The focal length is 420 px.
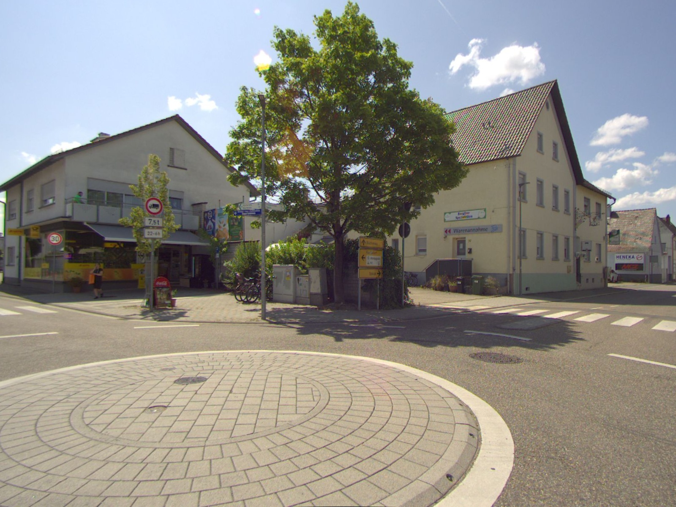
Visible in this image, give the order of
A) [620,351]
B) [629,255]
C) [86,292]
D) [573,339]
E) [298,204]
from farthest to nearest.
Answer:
[629,255]
[86,292]
[298,204]
[573,339]
[620,351]

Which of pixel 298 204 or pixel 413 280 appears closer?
pixel 298 204

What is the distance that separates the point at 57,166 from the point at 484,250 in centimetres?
2438

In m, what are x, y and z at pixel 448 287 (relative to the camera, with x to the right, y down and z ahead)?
(6.69, 1.98, 25.10)

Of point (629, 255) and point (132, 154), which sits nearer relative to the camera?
point (132, 154)

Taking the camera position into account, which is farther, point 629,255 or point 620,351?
point 629,255

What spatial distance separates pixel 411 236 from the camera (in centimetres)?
2952

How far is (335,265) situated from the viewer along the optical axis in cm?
1540

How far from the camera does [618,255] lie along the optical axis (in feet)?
172

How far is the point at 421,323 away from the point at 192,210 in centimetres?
2010

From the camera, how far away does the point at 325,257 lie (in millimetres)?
16917

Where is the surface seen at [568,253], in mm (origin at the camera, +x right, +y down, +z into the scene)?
(17599, 37, 31278)

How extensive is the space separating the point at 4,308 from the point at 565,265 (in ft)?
107

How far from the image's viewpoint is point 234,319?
38.6ft

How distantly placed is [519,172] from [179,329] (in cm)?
2304

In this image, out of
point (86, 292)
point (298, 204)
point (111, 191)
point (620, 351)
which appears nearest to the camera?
point (620, 351)

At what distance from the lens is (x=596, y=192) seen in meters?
36.6

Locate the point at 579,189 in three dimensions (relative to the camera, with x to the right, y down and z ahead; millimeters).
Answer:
(19622, -4965, 33298)

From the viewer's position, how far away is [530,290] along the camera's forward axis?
25.0 meters

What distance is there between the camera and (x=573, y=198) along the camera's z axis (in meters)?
32.2

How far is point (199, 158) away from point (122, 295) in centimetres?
1197

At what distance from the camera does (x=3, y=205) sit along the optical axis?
32.3 meters

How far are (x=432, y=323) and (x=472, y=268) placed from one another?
53.3 ft
